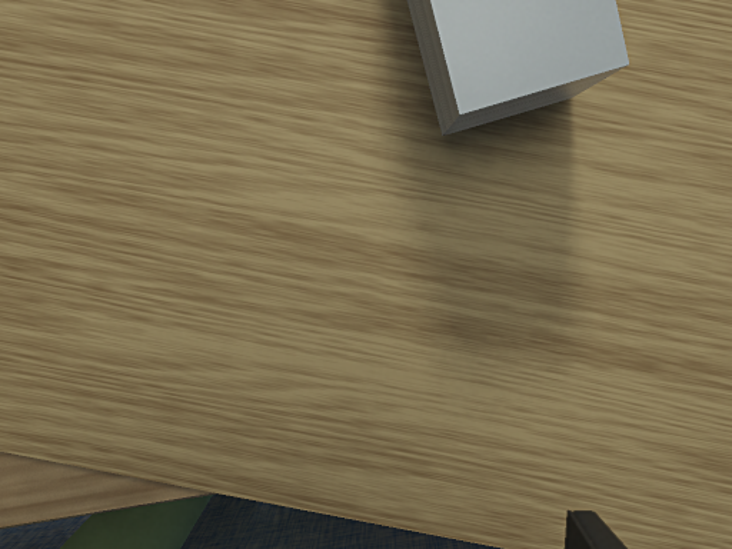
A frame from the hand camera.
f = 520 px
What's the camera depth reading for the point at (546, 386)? around 22.9 cm
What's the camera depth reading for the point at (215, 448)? around 23.8 cm
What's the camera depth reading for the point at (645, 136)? around 21.4 cm
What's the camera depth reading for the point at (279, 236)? around 22.5 cm
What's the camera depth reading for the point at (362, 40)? around 21.3 cm
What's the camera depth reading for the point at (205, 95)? around 21.8 cm
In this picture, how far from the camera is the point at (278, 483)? around 23.9 cm
